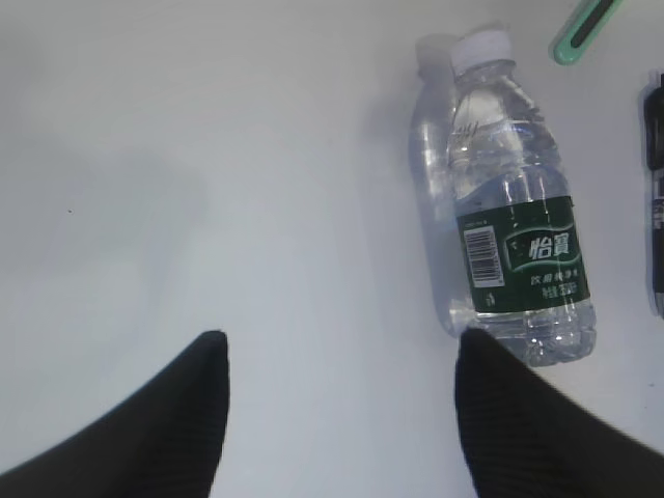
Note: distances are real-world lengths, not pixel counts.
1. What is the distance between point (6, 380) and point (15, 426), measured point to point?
That's roughly 0.028 metres.
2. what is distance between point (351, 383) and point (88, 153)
I get 0.214 metres.
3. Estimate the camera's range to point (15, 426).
Close to 0.309 metres.
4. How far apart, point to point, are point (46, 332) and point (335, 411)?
Roughly 0.181 metres in a straight line.
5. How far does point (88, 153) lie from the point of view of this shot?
I'd estimate 0.316 metres.
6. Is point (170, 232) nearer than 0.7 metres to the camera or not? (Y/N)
Y
